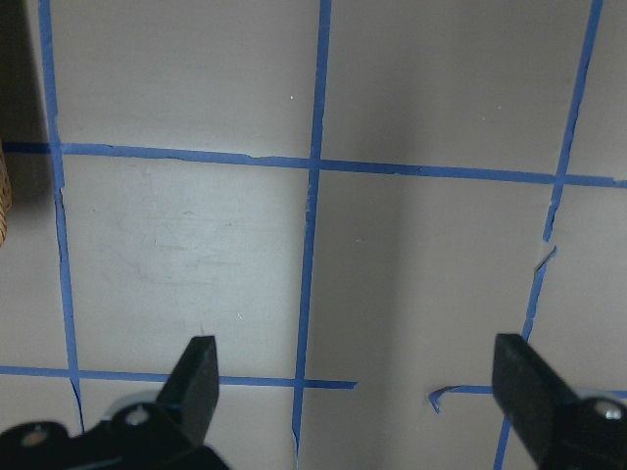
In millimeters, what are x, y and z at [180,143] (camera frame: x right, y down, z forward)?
(-128, -85, 424)

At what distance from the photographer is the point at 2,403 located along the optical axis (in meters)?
0.475

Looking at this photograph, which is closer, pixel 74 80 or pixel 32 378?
pixel 74 80

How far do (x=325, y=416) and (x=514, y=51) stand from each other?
412 mm

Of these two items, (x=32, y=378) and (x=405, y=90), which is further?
(x=32, y=378)

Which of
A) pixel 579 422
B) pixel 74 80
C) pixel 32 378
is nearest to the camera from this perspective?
pixel 579 422

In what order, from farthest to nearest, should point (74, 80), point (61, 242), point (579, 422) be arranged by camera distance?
point (61, 242), point (74, 80), point (579, 422)

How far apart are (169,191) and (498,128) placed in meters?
0.319

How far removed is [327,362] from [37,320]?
29.9 centimetres

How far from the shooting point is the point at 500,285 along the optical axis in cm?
46.3

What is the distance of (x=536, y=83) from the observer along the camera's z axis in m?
0.424

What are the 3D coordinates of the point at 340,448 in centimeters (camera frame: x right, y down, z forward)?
(2.5, 23.7, 50.0)

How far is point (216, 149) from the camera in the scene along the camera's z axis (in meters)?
0.427

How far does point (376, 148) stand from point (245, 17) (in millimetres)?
167

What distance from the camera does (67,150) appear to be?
1.383 feet

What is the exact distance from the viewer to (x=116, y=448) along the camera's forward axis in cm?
8.8

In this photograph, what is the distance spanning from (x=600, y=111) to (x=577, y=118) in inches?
0.89

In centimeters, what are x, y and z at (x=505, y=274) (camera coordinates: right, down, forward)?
(19.0, 4.1, 46.1)

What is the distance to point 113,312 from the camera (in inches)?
18.07

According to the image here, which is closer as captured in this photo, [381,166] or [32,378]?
[381,166]

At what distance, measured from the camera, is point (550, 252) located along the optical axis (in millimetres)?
458

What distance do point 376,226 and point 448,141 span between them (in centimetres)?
10.6

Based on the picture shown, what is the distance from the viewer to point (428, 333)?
18.53 inches
